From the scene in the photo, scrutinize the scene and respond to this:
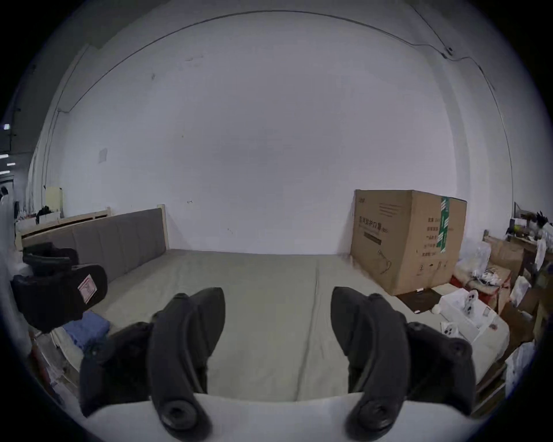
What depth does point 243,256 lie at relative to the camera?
3.693 feet

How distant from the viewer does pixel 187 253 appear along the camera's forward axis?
113.3 centimetres

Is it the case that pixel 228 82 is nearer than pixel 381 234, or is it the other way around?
pixel 381 234

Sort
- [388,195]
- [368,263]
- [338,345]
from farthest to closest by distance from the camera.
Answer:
1. [368,263]
2. [388,195]
3. [338,345]

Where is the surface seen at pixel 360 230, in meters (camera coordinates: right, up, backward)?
(0.584, -0.065, -1.049)

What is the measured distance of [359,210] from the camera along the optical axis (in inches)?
41.70

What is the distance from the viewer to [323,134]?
3.462 ft

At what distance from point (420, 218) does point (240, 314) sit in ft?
2.77

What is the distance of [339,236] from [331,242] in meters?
0.08

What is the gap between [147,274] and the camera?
73.1 cm

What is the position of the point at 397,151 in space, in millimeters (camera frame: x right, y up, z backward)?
(1013, 581, -1042)

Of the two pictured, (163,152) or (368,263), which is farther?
(163,152)

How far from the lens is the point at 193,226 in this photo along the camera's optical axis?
1194 millimetres

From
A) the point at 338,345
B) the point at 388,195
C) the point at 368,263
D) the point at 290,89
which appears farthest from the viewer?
the point at 290,89

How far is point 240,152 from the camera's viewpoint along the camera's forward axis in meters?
1.10

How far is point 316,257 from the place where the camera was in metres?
1.13

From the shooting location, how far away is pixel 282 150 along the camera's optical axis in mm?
1088

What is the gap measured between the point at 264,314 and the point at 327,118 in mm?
1282

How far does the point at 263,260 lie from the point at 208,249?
0.48 m

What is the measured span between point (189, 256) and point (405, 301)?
4.397 ft

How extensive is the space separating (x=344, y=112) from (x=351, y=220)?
0.85 metres

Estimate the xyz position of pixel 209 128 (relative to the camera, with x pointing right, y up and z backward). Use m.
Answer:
(-0.519, 0.716, -1.064)
